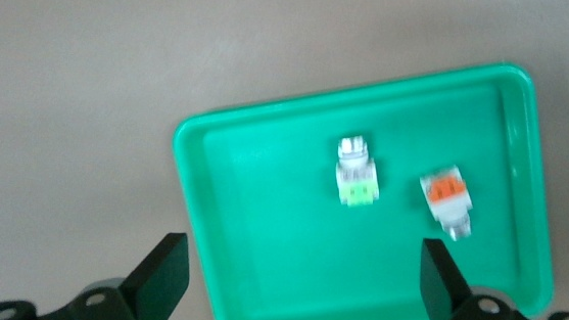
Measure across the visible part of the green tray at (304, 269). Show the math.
Real size ≈ 33.6 cm
Edge pixels: (195, 238), (543, 185)
Apparent size = sqrt((543 - 195)^2 + (238 - 185)^2) = 352 px
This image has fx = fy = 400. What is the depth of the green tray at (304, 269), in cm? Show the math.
Distance from the camera = focal length * real size / apparent size = 400 * 33.6 / 352 = 38.2 cm
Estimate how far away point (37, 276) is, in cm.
42.3
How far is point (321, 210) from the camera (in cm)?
40.3
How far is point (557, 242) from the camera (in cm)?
40.1
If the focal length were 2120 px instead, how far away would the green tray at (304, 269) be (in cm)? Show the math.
Distance from the camera = focal length * real size / apparent size = 2120 * 33.6 / 352 = 202.4 cm
